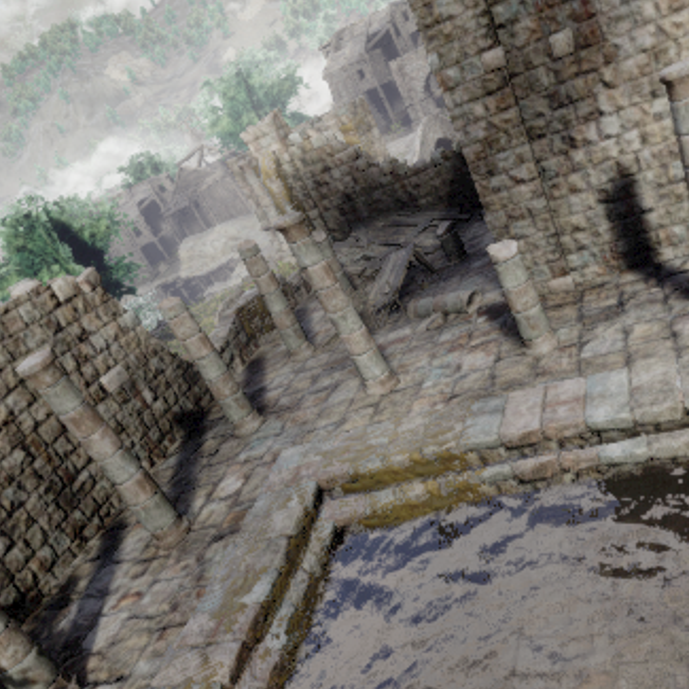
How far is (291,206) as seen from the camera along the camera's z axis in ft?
83.9

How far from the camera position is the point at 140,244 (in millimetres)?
85901

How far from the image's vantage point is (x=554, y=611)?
7383 mm

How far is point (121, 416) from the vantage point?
16255 millimetres

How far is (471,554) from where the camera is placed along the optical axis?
895cm

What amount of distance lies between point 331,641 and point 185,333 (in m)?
7.94

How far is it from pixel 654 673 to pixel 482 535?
11.0 feet

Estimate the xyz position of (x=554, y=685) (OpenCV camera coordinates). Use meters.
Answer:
(2.19, 3.57, 6.53)

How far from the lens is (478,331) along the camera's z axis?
48.6ft

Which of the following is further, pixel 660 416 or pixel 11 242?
pixel 11 242

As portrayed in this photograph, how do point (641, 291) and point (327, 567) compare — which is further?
point (641, 291)

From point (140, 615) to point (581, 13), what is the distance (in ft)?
42.3

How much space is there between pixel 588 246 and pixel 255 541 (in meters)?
9.13

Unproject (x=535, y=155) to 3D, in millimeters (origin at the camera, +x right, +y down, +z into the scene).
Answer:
(3926, -3775, 13744)

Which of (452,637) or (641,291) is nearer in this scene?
(452,637)

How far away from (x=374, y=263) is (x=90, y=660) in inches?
605

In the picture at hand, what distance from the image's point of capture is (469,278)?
18.2 metres

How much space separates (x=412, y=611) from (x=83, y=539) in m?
8.48

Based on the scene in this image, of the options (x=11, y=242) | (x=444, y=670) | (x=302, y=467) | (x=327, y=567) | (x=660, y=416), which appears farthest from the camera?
(x=11, y=242)

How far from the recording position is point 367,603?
9.20 metres

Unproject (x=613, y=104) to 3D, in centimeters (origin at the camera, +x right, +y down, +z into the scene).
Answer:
(518, -453, 1282)

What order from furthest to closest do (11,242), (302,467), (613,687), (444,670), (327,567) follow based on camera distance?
(11,242) > (302,467) > (327,567) > (444,670) > (613,687)

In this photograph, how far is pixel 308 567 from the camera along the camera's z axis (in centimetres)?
1059
